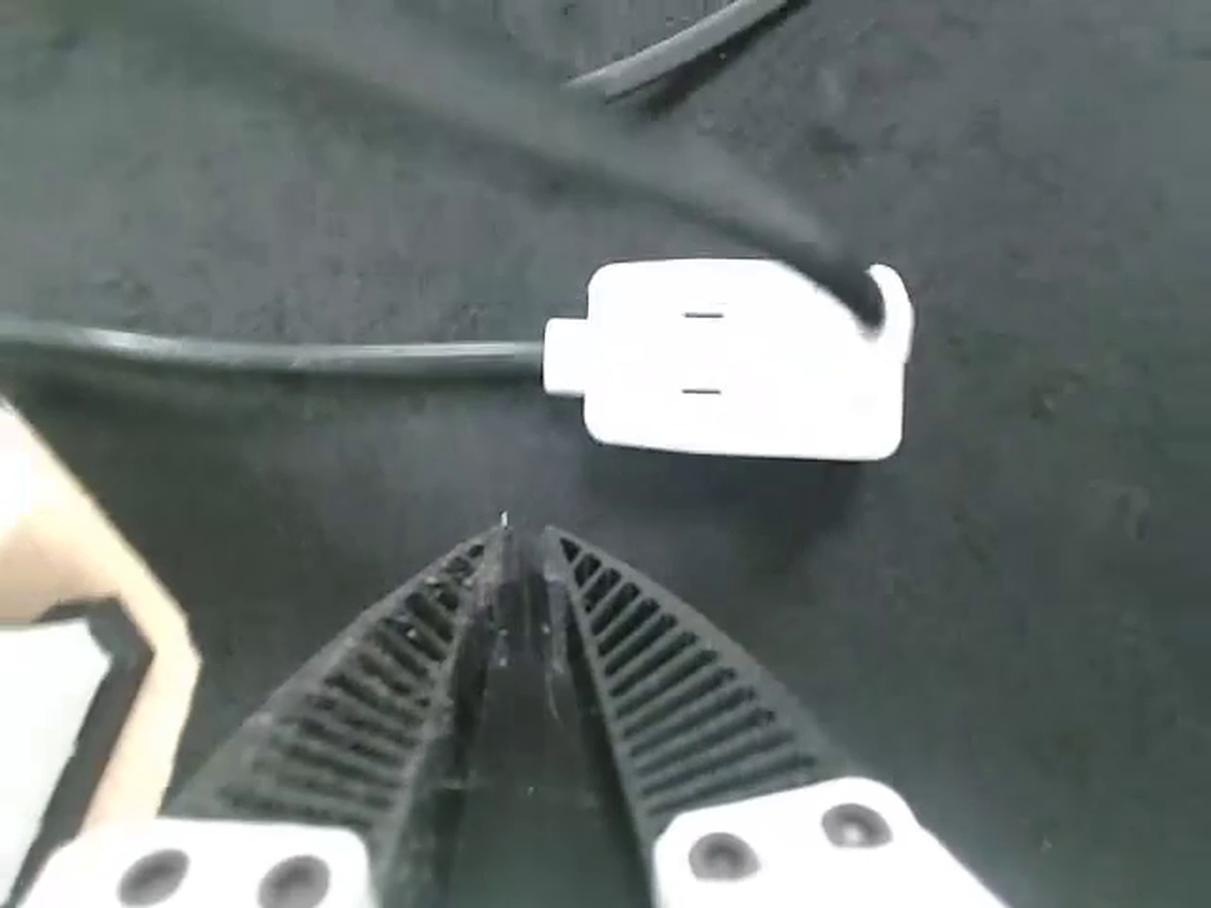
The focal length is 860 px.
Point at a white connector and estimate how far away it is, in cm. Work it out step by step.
Location: (729, 358)
Opposite edges: (546, 348), (905, 364)
Size in pixels = √((905 - 546)² + (364 - 348)²) = 359 px
Real size ≈ 5.5 cm
Depth = focal length × real size / size in pixels = 860 × 5.5 / 359 = 13.2 cm
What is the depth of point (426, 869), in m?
0.09
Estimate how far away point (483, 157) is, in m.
0.15
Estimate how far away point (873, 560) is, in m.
0.15
